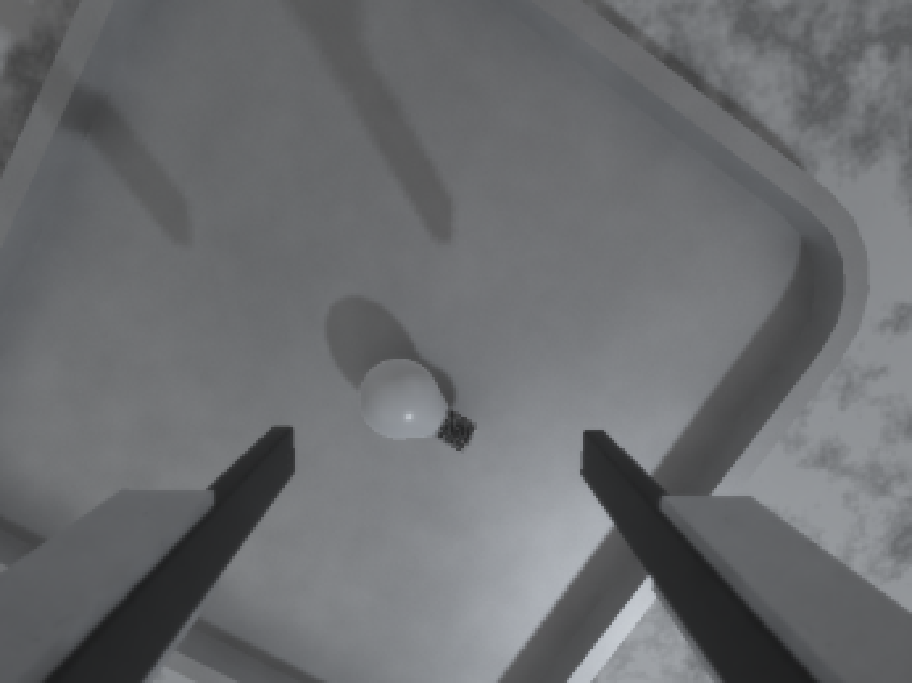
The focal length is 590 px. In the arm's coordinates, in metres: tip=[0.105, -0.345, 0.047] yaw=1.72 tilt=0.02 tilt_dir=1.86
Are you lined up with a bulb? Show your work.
Bulb: at (409, 404)
Where the gripper would land: (436, 417)
Gap right in the picture ≈ -0.008 m
Gap up in the picture ≈ 0.005 m
Picture right, in the arm's axes = (cos(yaw), sin(yaw)) = (cos(1.72), sin(1.72)) = (-0.149, 0.989)
Picture up, in the arm's axes = (-sin(yaw), cos(yaw)) = (-0.989, -0.149)
Move = gap right · picture right + gap up · picture up = -0.008 · (-0.149, 0.989) + 0.005 · (-0.989, -0.149) = (-0.004, -0.009) m
Goal = tip + move = (0.105, -0.345) + (-0.004, -0.009) = (0.101, -0.354) m
Length of the move = √((-0.004)² + (-0.009)²) = 0.010 m
Lined up (within 0.02 m)? 0.010 < 0.02, so yes
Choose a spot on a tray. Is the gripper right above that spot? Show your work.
Tray: at (346, 222)
Where the gripper would land: (436, 417)
Gap right in the picture ≈ -0.030 m
Gap up in the picture ≈ 0.061 m
Picture right, in the arm's axes = (cos(yaw), sin(yaw)) = (cos(1.72), sin(1.72)) = (-0.149, 0.989)
Picture up, in the arm's axes = (-sin(yaw), cos(yaw)) = (-0.989, -0.149)
Move = gap right · picture right + gap up · picture up = -0.030 · (-0.149, 0.989) + 0.061 · (-0.989, -0.149) = (-0.056, -0.039) m
Goal = tip + move = (0.105, -0.345) + (-0.056, -0.039) = (0.049, -0.384) m
Length of the move = √((-0.056)² + (-0.039)²) = 0.068 m
Lined up (within 0.02 m)? 0.068 ≥ 0.02, so no
